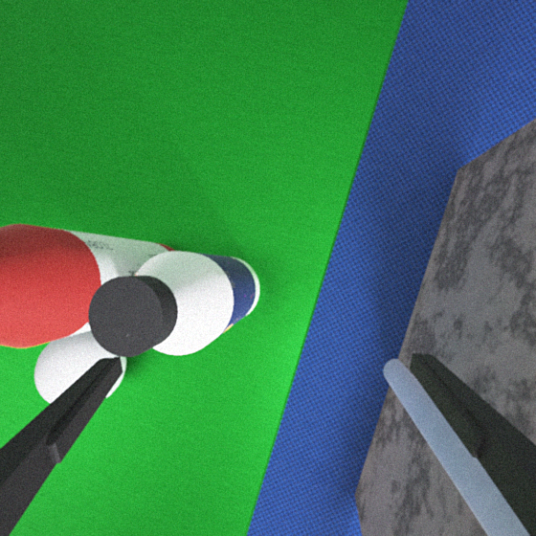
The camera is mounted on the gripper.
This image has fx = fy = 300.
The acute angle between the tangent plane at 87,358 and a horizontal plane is 50°.
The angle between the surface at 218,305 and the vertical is 26°.
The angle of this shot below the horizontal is 82°.
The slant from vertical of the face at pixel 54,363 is 67°.
